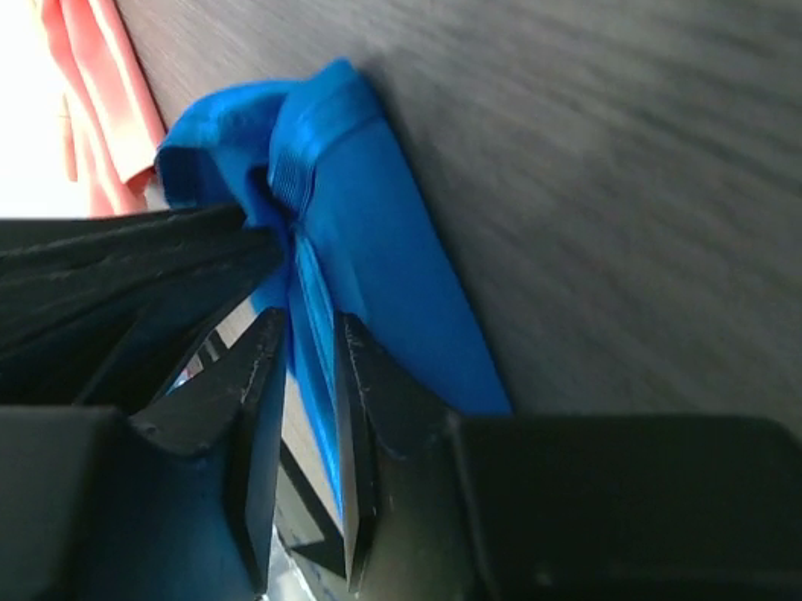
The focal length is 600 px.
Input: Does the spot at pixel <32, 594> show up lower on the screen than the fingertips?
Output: Yes
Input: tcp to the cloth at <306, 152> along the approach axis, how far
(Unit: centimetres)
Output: Around 1.0 centimetres
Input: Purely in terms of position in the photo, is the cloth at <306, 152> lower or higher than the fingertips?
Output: Higher
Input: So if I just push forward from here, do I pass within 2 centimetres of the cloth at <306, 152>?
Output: No
